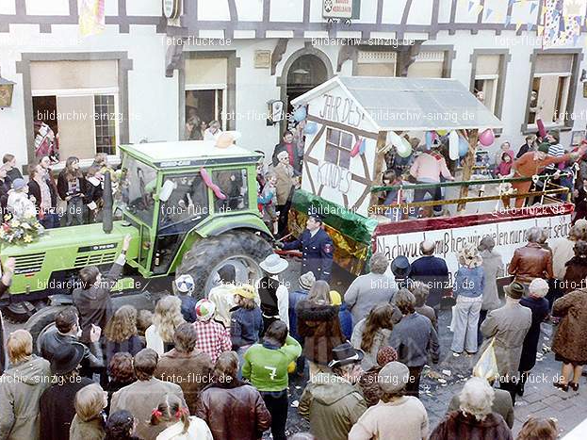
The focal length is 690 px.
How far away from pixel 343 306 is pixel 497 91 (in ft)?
37.6

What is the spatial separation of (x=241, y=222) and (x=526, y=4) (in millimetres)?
11915

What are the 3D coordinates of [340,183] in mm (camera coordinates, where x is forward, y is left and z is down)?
(9658, -657, -512)

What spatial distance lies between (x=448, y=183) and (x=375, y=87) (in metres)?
1.69

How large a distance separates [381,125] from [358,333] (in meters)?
3.44

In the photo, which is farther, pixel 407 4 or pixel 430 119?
pixel 407 4

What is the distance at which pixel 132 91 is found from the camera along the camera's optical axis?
12.0m

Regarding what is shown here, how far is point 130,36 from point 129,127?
1538 millimetres

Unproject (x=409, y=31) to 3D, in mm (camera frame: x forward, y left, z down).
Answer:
(14000, -2345, -3812)

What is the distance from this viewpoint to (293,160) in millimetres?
12407

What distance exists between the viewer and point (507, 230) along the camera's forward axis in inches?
374

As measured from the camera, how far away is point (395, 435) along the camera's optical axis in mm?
4197

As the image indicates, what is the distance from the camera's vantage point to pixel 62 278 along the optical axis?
716 cm

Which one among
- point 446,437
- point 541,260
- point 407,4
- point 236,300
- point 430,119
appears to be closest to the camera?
point 446,437

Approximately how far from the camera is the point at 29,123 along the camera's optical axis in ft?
36.1

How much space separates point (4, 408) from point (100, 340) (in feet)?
4.65

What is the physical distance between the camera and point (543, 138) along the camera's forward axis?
14.6m

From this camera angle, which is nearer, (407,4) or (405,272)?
(405,272)

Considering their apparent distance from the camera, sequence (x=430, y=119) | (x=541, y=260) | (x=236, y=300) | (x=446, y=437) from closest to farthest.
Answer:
(x=446, y=437) → (x=236, y=300) → (x=541, y=260) → (x=430, y=119)

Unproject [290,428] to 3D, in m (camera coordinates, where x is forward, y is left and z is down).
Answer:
(6.21, 0.03, 1.86)

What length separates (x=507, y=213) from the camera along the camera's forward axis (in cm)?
951

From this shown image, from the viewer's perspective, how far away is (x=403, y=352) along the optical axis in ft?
19.1

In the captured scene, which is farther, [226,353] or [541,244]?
[541,244]
